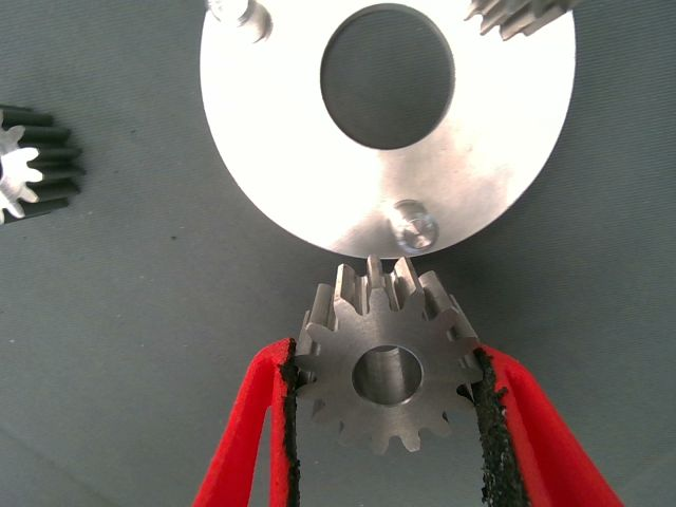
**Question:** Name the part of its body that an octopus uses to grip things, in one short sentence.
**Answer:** An octopus grips things with the suckers on its arms.

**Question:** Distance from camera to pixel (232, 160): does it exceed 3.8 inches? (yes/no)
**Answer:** yes

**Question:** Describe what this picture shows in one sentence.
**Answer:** A red gripper with black pads holds a metal gear near a round silver plate with pegs and a central hole, with two more gears partly in view on a dark surface.

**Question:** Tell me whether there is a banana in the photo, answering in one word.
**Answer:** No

